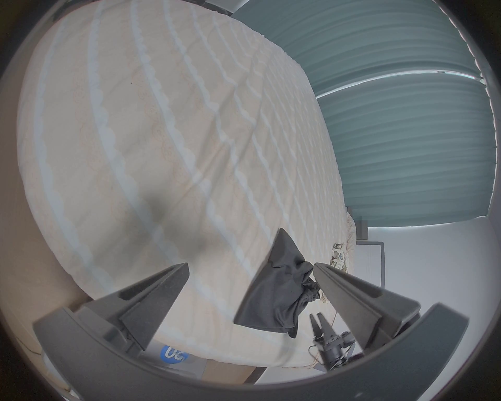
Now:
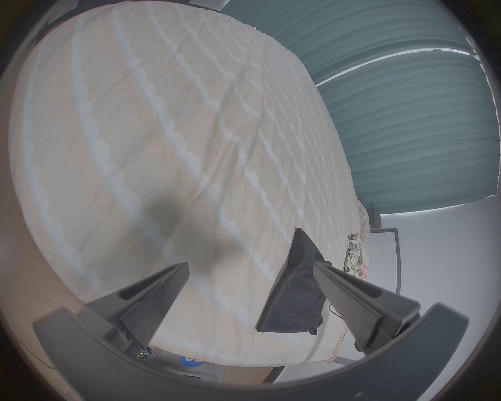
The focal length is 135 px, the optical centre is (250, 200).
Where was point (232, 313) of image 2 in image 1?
[211, 302]
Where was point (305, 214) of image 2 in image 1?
[291, 218]
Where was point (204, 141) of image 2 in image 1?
[200, 139]
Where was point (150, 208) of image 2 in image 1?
[146, 194]
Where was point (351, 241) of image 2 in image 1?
[335, 250]
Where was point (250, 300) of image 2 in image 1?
[229, 292]
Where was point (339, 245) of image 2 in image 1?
[324, 252]
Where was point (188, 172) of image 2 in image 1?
[183, 166]
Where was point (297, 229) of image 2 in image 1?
[279, 230]
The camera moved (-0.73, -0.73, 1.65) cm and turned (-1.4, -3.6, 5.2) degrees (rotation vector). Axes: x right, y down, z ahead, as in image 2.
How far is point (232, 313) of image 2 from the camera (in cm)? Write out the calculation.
Match in image 1: (211, 302)
Lens distortion: too large to triangulate
Estimated depth ≈ 14.7 cm
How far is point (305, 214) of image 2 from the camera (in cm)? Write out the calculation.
Match in image 1: (291, 218)
Lens distortion: small
Without the rotation = (291, 218) rotated by (1.4, 3.6, -5.2) degrees = (302, 211)
Parallax in x = 302 − 305 = -3 px, too small to triangulate
Estimated depth ≈ 31.0 cm
